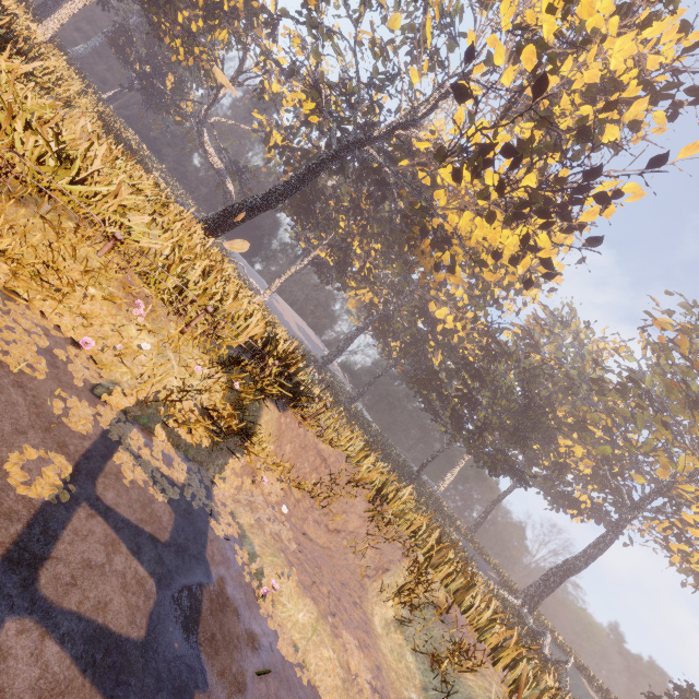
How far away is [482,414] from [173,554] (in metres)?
29.8

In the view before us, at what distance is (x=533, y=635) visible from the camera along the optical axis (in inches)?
974

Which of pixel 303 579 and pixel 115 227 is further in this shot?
pixel 115 227

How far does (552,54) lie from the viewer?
1324cm

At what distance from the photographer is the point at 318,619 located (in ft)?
19.0

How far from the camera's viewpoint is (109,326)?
20.2 feet

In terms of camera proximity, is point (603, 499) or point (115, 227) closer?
point (115, 227)

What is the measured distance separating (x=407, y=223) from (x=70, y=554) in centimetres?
2590

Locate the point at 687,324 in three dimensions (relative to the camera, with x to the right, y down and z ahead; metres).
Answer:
(34.37, -2.50, 35.53)

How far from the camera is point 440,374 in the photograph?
36062mm

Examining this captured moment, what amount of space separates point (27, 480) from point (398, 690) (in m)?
7.23

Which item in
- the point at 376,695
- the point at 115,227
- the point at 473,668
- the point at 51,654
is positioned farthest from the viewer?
the point at 473,668

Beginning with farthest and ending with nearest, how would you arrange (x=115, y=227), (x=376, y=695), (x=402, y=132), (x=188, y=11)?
(x=188, y=11) > (x=402, y=132) > (x=115, y=227) > (x=376, y=695)

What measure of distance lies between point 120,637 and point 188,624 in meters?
0.90

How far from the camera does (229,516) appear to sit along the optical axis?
607cm

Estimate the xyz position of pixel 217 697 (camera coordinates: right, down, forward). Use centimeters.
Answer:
(-129, 342, 344)

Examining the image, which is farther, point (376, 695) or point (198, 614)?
point (376, 695)

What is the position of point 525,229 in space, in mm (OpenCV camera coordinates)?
(9053, -6138, 17938)

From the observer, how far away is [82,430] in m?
4.31

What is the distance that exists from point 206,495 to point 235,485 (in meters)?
1.04

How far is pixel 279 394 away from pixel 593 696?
37989 mm

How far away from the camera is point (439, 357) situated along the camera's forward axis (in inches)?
1628

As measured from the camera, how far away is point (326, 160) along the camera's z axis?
19297mm
